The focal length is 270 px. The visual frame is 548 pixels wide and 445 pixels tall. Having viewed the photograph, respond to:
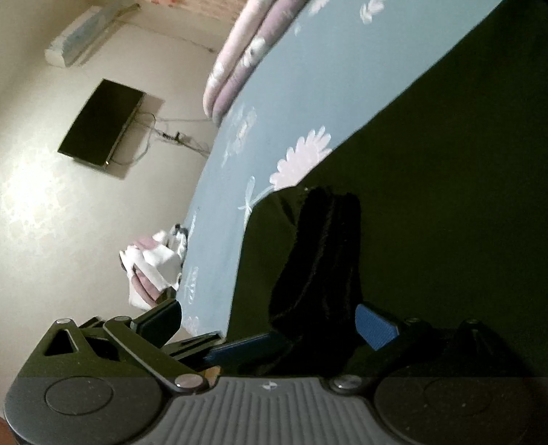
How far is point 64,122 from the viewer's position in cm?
150.5

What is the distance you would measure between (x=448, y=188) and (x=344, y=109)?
18.3 cm

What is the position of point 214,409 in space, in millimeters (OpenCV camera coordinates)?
(-12, 37, 44)

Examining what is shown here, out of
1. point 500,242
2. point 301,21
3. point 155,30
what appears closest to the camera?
point 500,242

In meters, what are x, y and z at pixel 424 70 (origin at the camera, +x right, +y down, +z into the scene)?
(0.122, -0.127, 0.171)

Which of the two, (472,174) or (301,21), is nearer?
(472,174)

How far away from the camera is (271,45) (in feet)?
3.040

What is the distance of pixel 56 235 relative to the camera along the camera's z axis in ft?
4.544

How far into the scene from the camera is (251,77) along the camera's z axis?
105.9 cm

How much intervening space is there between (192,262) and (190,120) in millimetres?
1568

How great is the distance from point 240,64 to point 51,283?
174.3 centimetres

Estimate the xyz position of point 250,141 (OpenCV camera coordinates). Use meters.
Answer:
(-0.054, -0.187, 0.604)

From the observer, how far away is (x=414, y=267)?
0.132m

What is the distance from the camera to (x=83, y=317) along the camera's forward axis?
1377 mm

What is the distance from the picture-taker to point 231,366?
17.0 cm

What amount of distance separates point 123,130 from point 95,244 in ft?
2.698

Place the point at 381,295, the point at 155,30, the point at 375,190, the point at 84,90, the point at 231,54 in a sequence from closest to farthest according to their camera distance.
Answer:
the point at 381,295
the point at 375,190
the point at 231,54
the point at 84,90
the point at 155,30

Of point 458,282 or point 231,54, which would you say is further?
point 231,54

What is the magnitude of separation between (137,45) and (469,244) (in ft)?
9.132

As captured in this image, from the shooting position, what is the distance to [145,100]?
183.4cm

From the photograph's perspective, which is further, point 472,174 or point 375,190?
point 375,190

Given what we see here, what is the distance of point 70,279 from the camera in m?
1.386

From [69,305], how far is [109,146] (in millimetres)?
1117
